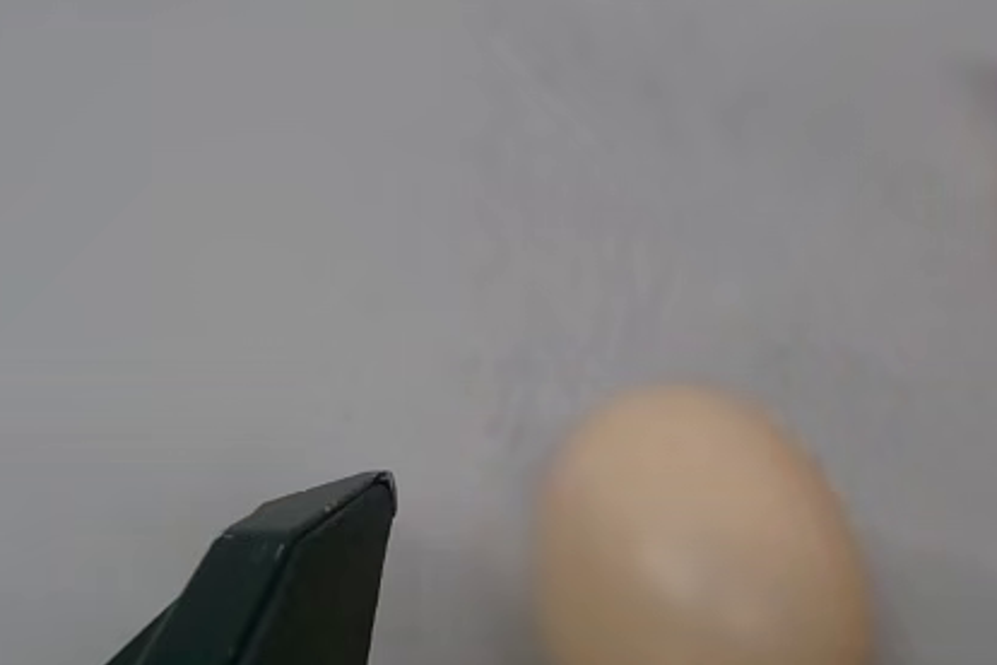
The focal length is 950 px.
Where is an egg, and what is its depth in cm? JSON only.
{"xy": [701, 596], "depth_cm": 10.3}
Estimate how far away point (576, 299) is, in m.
0.17
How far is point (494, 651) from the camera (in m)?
0.12
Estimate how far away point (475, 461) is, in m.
0.14
